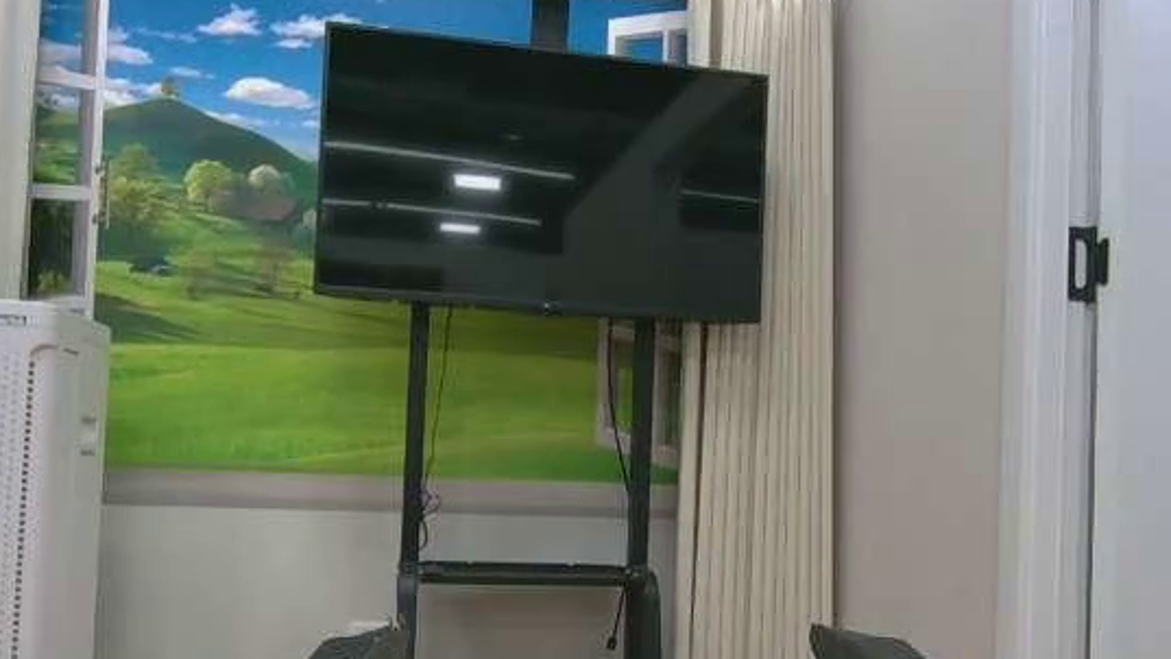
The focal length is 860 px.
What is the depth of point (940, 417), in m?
1.62
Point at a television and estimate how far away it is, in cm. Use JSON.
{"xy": [537, 169], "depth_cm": 178.7}
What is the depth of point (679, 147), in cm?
183.7
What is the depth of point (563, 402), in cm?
203.6
